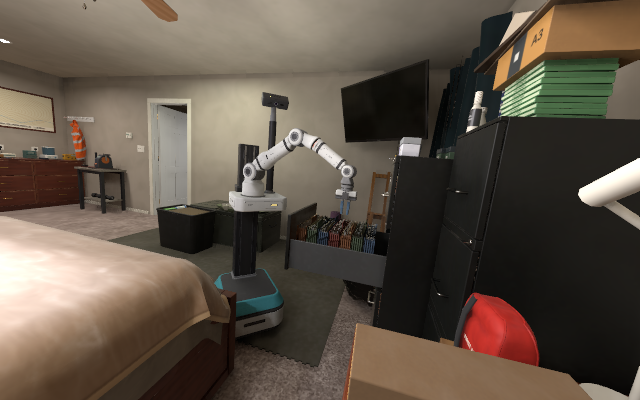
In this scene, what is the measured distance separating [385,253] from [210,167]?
131.13 inches

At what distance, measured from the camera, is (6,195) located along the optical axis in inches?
142.62

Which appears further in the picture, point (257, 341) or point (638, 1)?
point (257, 341)

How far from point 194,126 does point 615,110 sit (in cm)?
435.8

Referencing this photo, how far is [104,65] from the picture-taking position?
11.636ft

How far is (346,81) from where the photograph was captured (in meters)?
2.977

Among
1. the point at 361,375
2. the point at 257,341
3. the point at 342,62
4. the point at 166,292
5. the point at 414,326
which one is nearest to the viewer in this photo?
the point at 361,375

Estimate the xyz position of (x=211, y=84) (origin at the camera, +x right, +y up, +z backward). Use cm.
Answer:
(-170.2, 181.2, -353.3)

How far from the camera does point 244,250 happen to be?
1.723 m

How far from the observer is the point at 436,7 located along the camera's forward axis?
1.693 metres

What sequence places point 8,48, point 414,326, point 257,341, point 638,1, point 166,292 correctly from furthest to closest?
1. point 8,48
2. point 257,341
3. point 414,326
4. point 166,292
5. point 638,1

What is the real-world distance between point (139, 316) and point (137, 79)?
4.796 m

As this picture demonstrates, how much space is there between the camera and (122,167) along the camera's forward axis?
14.023ft

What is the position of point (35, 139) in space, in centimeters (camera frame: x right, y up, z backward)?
(-527.7, 112.2, -417.7)

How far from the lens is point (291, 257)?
113.4 cm

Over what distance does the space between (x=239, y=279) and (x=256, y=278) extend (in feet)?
0.412

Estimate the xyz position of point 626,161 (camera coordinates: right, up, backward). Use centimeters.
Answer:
(65.8, 8.3, -48.4)

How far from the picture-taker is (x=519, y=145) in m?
0.532

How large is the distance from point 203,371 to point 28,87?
6193 millimetres

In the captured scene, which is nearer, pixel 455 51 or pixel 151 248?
pixel 455 51

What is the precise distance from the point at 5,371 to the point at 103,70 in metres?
5.117

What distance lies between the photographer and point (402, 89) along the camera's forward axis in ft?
6.960

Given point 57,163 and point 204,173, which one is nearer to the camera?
point 204,173
